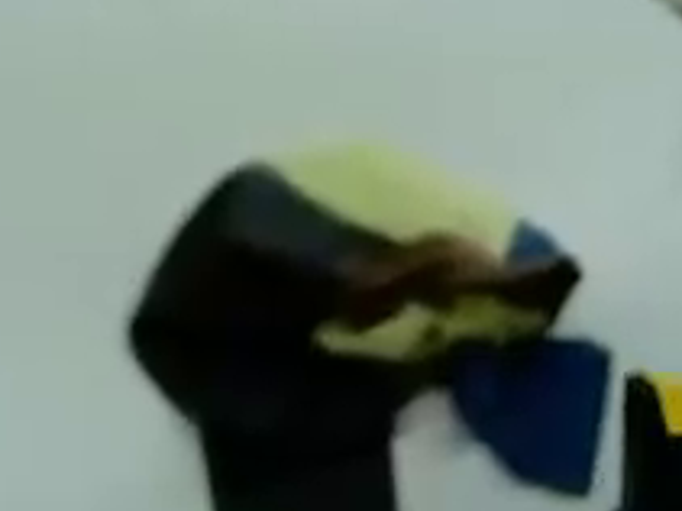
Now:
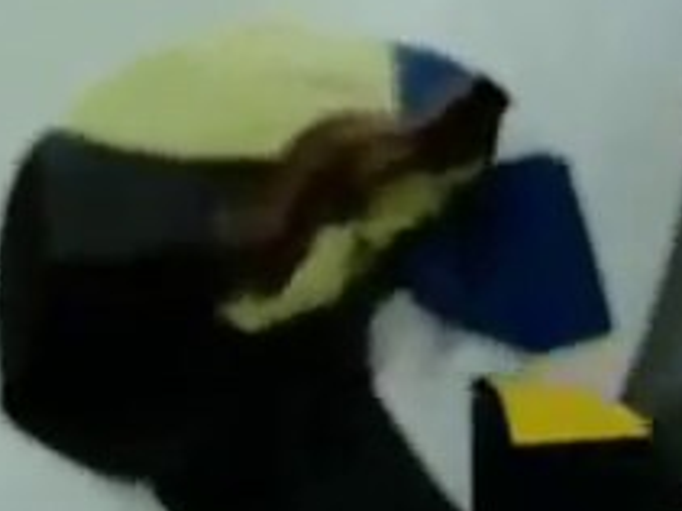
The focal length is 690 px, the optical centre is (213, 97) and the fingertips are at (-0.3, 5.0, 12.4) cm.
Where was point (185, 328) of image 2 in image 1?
[288, 329]
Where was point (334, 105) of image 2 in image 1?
[457, 230]
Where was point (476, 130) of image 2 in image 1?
[547, 293]
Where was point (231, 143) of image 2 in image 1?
[376, 221]
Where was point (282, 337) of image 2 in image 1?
[349, 368]
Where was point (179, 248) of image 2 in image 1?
[314, 263]
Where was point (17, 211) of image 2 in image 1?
[213, 202]
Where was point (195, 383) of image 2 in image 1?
[273, 369]
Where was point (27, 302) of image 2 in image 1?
[194, 261]
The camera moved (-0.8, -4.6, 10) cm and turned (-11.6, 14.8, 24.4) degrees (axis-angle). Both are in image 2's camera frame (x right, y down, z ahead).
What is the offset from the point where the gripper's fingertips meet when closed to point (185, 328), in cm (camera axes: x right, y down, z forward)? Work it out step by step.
In image 1: (288, 329)
Lens distortion: small
Corrected for the turn = (288, 329) rotated by (11.6, -14.8, -24.4) degrees = (171, 172)
Disparity in y = 172 - 328 = -156 px
Pixels from centre = 172 - 97 = 75 px
Depth = (focal length * move down - pixels from centre * move ahead) / disparity = (690 * (-4.6) - 75 * 10) / (-156) = (-3174 - 750) / (-156) = -3924 / (-156) = 25.2 cm
Right of the camera: about -1.1 cm
Down from the camera: about 8.7 cm
From the fingertips = (right, down, depth) - fingertips = (-1.1, 8.7, 25.2) - (-0.3, 5.0, 12.4) = (-0.8, 3.7, 12.8) cm
Would closing now pinch that exact spot? no
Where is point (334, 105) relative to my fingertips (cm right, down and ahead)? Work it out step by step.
In image 1: (457, 230)
Lens distortion: noticeable, but triangulation still works here
Corrected for the turn = (457, 230) rotated by (11.6, -14.8, -24.4) degrees = (275, 20)
Disparity in y = 20 - 105 = -85 px
Pixels from centre = 20 - 97 = -77 px
Depth = (focal length * move down - pixels from centre * move ahead) / disparity = (690 * (-4.6) - (-77) * 10) / (-85) = (-3174 - (-770)) / (-85) = -2404 / (-85) = 28.3 cm
Right of the camera = (x - centre x) * depth / focal length = (334 - 213) * 28.3 / 690 = 5.0 cm
Down from the camera = (y - centre y) * depth / focal length = (105 - 97) * 28.3 / 690 = 0.3 cm
From the fingertips = (right, down, depth) - fingertips = (5.0, 0.3, 28.3) - (-0.3, 5.0, 12.4) = (5.3, -4.7, 15.9) cm
Would closing now pinch that exact spot? no
